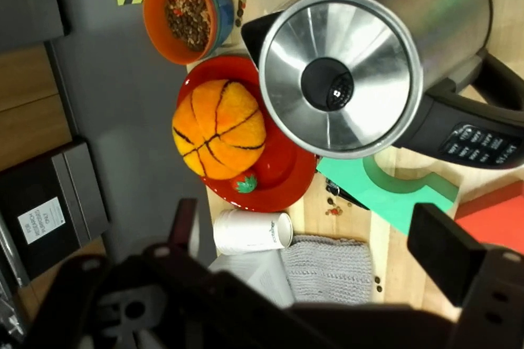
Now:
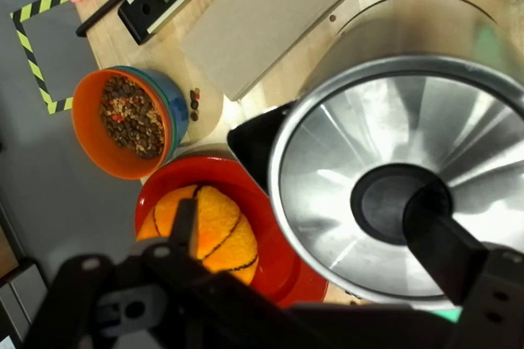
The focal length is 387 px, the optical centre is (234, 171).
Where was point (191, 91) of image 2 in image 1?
[239, 0]
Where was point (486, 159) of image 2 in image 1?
[374, 63]
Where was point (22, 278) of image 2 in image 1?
[73, 153]
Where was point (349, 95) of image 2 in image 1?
[309, 12]
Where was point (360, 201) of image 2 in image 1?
[306, 80]
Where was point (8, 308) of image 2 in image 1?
[59, 175]
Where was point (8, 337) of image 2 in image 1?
[56, 197]
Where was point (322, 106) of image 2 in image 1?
[295, 17]
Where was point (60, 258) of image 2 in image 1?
[108, 142]
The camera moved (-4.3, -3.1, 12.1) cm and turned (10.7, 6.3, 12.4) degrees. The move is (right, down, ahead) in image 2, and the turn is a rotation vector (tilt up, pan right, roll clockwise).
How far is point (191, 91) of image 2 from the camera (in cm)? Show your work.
Match in image 1: (239, 0)
Lens distortion: small
Corrected for the turn = (239, 0) rotated by (-10.7, -6.3, -12.4) degrees = (170, 86)
Parallax in x = 170 - 191 = -21 px
Pixels from centre = 170 - 234 = -64 px
Depth = (focal length * move right - pixels from centre * move ahead) / parallax = (387 * (-4.3) - (-64) * 12.1) / (-21) = (-1664.1 - (-774.4)) / (-21) = -889.7 / (-21) = 42.4 cm
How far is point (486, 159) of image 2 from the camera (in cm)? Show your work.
Match in image 1: (374, 63)
Lens distortion: small
Corrected for the turn = (374, 63) rotated by (-10.7, -6.3, -12.4) degrees = (307, 118)
Parallax in x = 307 - 486 = -179 px
Pixels from centre = 307 - 234 = 73 px
Depth = (focal length * move right - pixels from centre * move ahead) / parallax = (387 * (-4.3) - 73 * 12.1) / (-179) = (-1664.1 - 883.3) / (-179) = -2547.4 / (-179) = 14.2 cm
